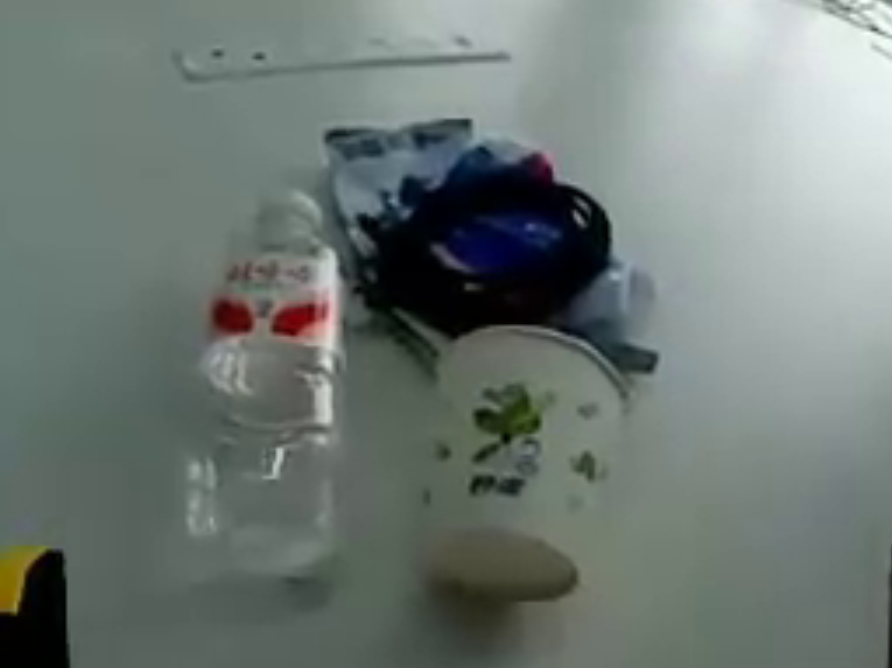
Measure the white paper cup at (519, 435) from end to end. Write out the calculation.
Actual size: about 6.5 cm
Endpoints: (437, 417), (615, 457)
Size in pixels = sqrt((615 - 437)^2 + (457 - 417)^2) = 182 px
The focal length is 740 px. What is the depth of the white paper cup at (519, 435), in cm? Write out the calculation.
Distance from the camera = focal length * actual size / size in pixels = 740 * 6.5 / 182 = 26.4 cm
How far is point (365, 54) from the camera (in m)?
0.614
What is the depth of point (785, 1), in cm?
131.0
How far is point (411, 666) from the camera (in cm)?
21.7
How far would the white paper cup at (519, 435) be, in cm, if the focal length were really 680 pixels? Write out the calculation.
Distance from the camera = focal length * actual size / size in pixels = 680 * 6.5 / 182 = 24.3 cm
